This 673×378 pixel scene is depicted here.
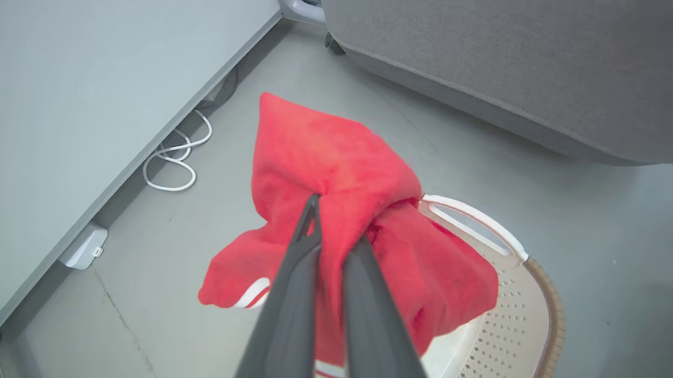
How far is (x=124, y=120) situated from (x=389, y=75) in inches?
19.59

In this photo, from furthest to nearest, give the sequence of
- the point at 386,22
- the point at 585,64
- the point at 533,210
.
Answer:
the point at 533,210
the point at 386,22
the point at 585,64

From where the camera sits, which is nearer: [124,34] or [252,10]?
[124,34]

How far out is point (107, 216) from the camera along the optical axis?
0.578 meters

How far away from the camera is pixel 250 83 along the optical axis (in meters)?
0.651

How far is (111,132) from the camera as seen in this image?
46.6 centimetres

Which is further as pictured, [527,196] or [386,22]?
[527,196]

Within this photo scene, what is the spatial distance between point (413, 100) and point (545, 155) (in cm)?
25.4

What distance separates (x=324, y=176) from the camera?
0.305ft

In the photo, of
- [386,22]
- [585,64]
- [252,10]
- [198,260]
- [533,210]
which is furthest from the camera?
[252,10]

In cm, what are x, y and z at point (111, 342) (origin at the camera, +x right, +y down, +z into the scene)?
(-40.9, 28.0, 46.4)

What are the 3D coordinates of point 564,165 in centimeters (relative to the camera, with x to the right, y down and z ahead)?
(37.9, -4.0, 42.2)

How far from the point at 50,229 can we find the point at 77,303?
0.167 metres

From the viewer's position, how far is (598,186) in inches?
15.66

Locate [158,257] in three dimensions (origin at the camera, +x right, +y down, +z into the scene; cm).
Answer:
(-35.0, 13.5, 51.2)

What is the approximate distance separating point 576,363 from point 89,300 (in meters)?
0.822

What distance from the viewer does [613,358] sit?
0.316 metres

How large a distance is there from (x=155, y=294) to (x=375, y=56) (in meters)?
0.584

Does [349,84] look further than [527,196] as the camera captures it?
Yes

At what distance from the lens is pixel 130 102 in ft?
1.523

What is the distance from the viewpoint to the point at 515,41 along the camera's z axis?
0.276m

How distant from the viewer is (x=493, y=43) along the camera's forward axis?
0.293 metres

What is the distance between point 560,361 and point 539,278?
0.635 feet
